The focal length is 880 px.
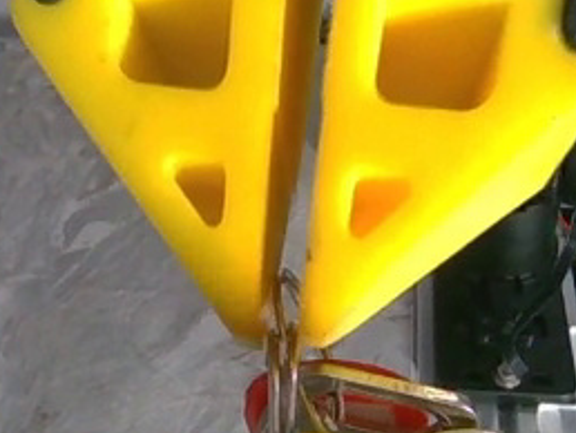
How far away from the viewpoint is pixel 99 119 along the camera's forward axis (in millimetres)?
80

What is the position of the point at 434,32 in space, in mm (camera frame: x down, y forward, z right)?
(-17, 80, 13)

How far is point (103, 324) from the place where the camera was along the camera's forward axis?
0.50 m

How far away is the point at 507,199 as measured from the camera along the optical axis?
3.24 inches

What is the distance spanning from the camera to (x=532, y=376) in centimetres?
44.9

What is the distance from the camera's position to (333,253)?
0.08 meters

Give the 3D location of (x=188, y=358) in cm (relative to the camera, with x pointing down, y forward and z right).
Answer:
(7.6, 47.9, -5.4)

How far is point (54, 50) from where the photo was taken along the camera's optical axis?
0.08m

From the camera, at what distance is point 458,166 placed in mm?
77

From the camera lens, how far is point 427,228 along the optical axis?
0.256 ft

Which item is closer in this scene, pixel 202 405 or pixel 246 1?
pixel 246 1

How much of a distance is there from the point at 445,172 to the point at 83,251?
0.49 metres

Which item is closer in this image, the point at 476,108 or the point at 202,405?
the point at 476,108

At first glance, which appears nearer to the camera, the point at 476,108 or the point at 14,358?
the point at 476,108

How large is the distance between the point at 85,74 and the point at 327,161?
0.02 m

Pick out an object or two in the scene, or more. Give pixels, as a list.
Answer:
- red-headed key (360, 402)
- keyring (282, 360)

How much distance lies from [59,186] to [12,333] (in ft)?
0.42
